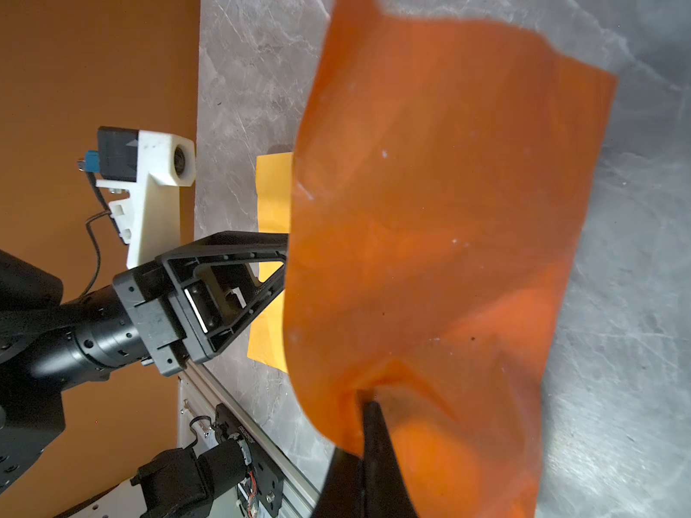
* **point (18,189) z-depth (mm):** 471
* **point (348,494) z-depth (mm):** 62
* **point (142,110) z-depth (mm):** 546
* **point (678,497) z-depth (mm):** 154
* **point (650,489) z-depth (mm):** 162
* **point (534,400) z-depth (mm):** 195
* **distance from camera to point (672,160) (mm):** 146
